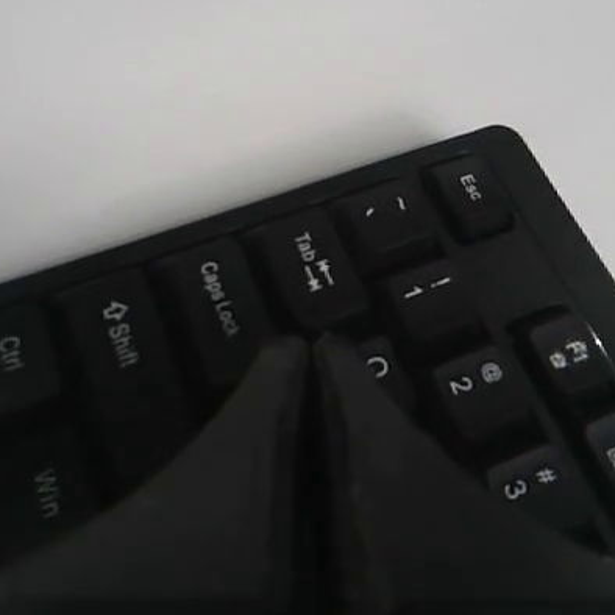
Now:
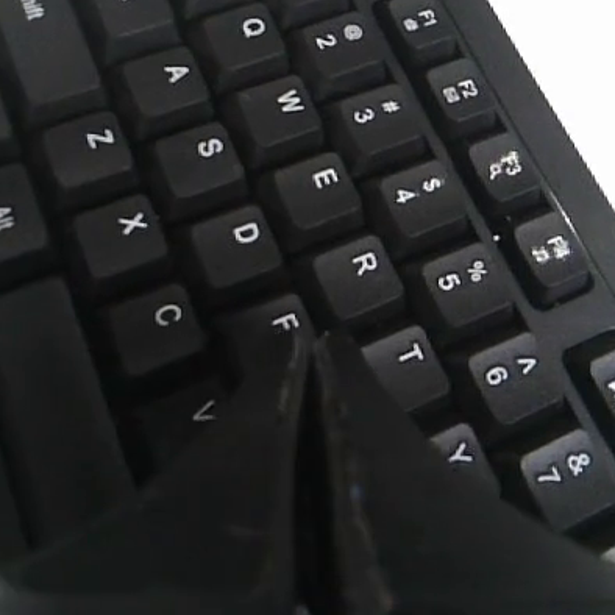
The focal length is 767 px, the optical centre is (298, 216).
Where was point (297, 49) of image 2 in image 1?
[426, 391]
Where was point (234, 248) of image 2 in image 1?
out of view
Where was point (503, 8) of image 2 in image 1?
out of view
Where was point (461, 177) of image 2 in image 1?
out of view
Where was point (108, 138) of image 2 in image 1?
hidden
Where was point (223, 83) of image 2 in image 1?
hidden
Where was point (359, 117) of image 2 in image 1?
[508, 489]
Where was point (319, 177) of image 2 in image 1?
hidden
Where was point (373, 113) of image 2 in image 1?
[524, 481]
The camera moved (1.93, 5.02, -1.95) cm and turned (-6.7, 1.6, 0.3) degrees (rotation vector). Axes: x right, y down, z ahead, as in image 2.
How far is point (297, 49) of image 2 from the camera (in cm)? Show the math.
Match in image 1: (426, 391)
Lens distortion: small
With the camera's turn undone = (426, 391) rotated by (6.7, -1.6, -0.3) degrees = (402, 298)
Shift in y = 298 - 49 = 249 px
Pixels from centre = 298 - 216 = 82 px
Depth = (focal length * move down - pixels from centre * move ahead) / shift = (767 * 5.02 - 82 * (-1.95)) / 249 = (3850.34 - (-159.9)) / 249 = 4010.24 / 249 = 16.1 cm
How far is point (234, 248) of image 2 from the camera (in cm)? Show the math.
Match in image 1: out of view, so can't triangulate
Depth ≈ 14.2 cm
